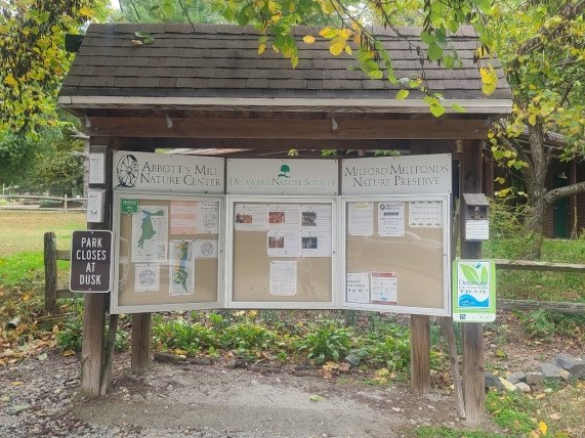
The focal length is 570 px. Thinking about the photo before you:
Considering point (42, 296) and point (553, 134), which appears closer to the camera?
point (42, 296)

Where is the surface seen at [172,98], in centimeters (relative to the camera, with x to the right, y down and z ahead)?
(-96, -97, 456)

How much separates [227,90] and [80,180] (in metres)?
45.0

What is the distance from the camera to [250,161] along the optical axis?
5.21m

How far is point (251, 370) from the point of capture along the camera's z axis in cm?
617

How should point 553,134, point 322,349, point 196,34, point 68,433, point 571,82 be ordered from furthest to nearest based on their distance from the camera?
point 553,134 > point 571,82 > point 322,349 > point 196,34 > point 68,433

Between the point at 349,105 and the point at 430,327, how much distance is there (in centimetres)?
416

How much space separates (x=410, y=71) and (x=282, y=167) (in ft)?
4.68

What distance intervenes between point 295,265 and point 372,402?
1432 mm

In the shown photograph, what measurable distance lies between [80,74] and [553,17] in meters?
6.16

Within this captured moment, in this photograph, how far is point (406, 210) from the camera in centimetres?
498

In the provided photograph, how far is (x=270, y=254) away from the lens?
17.3 ft

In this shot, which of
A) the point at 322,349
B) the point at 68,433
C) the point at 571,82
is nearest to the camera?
the point at 68,433

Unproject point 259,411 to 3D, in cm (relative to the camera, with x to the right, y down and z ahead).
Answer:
(-28, 165, 494)

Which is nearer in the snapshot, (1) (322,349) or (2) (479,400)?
(2) (479,400)

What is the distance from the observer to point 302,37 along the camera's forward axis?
533 centimetres

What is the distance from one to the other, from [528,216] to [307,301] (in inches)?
276

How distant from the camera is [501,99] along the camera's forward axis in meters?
4.47

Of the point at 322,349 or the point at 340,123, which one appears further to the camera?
the point at 322,349

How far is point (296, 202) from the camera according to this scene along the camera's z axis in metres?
5.20

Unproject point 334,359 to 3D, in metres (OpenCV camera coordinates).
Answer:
(0.47, 1.58, 6.44)

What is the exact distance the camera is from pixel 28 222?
1044 inches

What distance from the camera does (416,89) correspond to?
4610 millimetres
